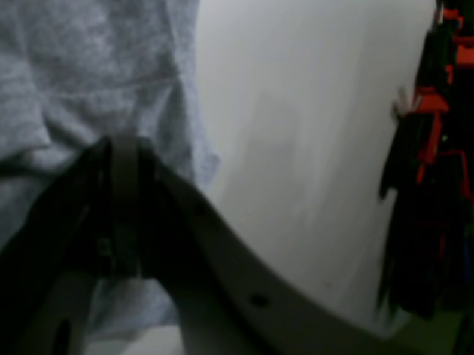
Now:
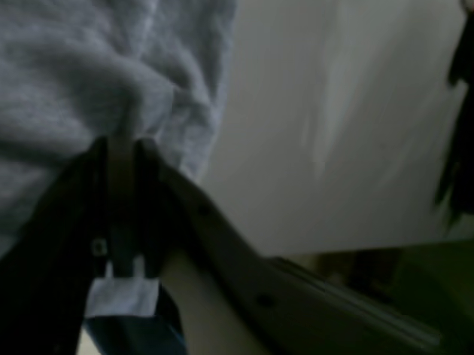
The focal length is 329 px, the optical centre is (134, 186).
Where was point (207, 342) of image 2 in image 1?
on the gripper
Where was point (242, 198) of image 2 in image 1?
out of view
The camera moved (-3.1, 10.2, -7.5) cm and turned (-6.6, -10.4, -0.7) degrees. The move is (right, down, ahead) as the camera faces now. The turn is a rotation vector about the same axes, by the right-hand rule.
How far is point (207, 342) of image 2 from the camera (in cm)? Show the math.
Same point in image 1: it moves with the camera, so can't triangulate
Depth by eye ~ 7.2 cm
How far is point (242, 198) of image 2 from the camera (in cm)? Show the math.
Same point in image 1: out of view, so can't triangulate
Depth by eye ~ 26.2 cm
